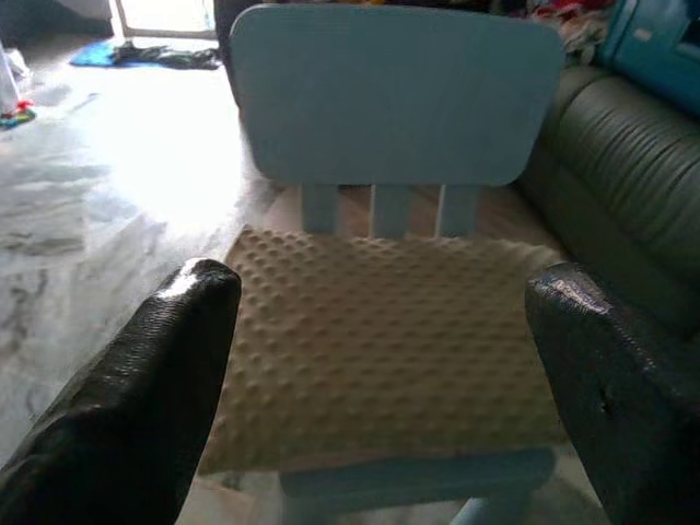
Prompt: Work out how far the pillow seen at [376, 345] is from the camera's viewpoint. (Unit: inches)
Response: 16.4 in

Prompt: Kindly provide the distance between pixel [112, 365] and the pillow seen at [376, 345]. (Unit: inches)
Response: 14.3 in

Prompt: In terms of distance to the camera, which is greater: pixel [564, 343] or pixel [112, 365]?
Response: pixel [564, 343]

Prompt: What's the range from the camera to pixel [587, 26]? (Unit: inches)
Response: 46.3 in

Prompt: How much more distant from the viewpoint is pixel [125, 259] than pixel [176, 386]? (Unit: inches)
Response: 40.1 in

